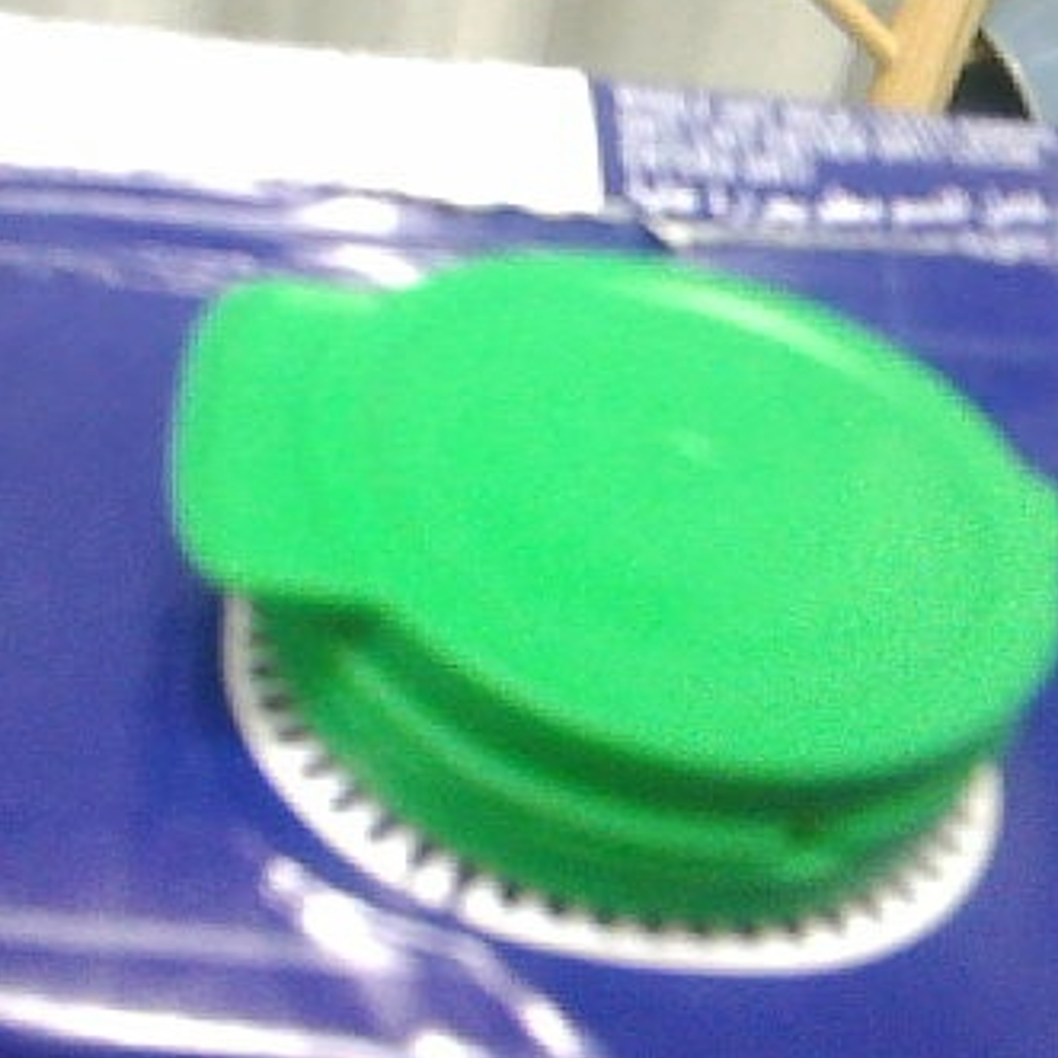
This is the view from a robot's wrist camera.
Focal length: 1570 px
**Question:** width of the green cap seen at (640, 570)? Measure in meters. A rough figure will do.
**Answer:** Roughly 0.03 m.

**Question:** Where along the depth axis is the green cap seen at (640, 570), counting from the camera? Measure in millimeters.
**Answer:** Roughly 56 mm.

